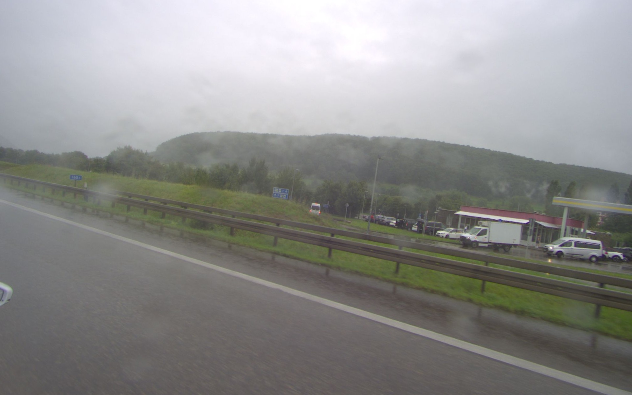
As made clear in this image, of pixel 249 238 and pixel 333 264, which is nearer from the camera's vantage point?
pixel 333 264

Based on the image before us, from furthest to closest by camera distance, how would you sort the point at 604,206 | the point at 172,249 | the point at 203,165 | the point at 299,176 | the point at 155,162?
the point at 155,162 → the point at 299,176 → the point at 203,165 → the point at 604,206 → the point at 172,249

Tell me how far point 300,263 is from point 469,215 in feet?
171

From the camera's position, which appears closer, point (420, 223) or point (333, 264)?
point (333, 264)

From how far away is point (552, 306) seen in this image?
26.1ft

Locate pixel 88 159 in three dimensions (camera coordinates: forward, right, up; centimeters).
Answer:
(1795, -1265, 249)

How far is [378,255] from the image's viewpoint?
8.34 meters

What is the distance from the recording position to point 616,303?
19.5 feet

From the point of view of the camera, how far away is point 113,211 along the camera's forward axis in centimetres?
1415

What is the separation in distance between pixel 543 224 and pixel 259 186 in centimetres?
4511

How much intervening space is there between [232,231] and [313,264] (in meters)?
4.16

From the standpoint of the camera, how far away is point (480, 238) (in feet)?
114

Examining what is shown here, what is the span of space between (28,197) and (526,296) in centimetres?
2178

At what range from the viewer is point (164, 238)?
30.5 feet

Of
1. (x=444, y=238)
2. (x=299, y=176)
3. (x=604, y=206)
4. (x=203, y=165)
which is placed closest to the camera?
(x=444, y=238)

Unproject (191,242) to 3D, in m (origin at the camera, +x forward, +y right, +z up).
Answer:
(12.13, -4.70, -1.29)

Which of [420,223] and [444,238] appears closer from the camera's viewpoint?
[444,238]

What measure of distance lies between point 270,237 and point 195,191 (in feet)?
29.5

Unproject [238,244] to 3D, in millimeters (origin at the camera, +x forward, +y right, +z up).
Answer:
(10207, -2483, -1141)

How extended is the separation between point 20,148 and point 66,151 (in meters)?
1.82

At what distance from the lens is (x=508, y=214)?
158 feet

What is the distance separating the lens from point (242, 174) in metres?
61.6

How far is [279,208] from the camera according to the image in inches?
606
